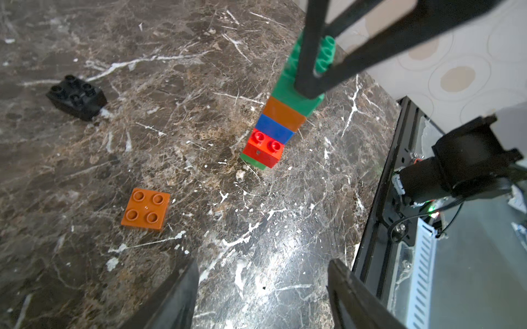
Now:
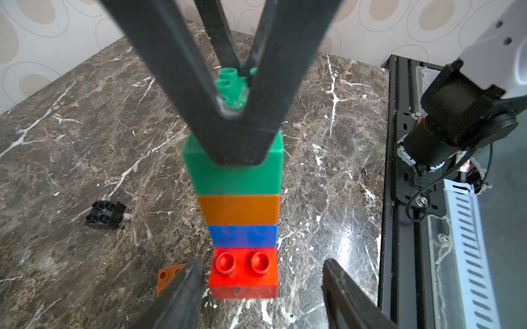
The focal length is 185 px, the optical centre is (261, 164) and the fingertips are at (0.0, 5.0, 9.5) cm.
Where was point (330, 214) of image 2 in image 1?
[323, 207]
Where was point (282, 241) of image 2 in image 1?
[274, 214]
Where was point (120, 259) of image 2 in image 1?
[82, 158]
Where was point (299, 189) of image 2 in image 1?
[302, 172]
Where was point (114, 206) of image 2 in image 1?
[94, 93]
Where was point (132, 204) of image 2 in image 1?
[117, 103]
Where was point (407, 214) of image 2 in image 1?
[388, 234]
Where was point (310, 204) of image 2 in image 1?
[308, 190]
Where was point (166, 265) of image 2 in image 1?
[141, 188]
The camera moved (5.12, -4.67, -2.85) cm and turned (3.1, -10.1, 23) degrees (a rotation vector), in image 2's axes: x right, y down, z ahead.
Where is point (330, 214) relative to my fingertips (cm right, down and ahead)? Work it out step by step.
Match in image 1: (323, 207)
Lens distortion: small
Corrected for the turn = (323, 207) rotated by (-3.1, 10.1, -23) degrees = (378, 184)
Shift in x = 378 - 330 = 48 px
Pixels from centre = 378 - 261 = 117 px
Depth = (focal length · move right - pixels from centre · move ahead) / shift = (185 · 5.12 - 117 · (-2.85)) / 48 = (947.2 - (-333.45)) / 48 = 1280.65 / 48 = 26.7 cm
Right of the camera ≈ 10.0 cm
Down from the camera ≈ 6.8 cm
From the fingertips = (right, down, depth) - fingertips = (10.0, 6.8, 26.7) - (0.0, 5.0, 9.5) = (10.0, 1.8, 17.2) cm
Would closing now pinch that exact spot? no
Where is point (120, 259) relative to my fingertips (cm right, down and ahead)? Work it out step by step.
Match in image 1: (82, 158)
Lens distortion: small, but non-square pixels can throw off triangulation
Estimated depth ≈ 23.6 cm
Right of the camera ≈ -18.0 cm
Down from the camera ≈ 11.4 cm
From the fingertips = (right, down, depth) - fingertips = (-18.0, 11.4, 23.6) - (0.0, 5.0, 9.5) = (-18.0, 6.4, 14.1) cm
Would closing now pinch that exact spot? no
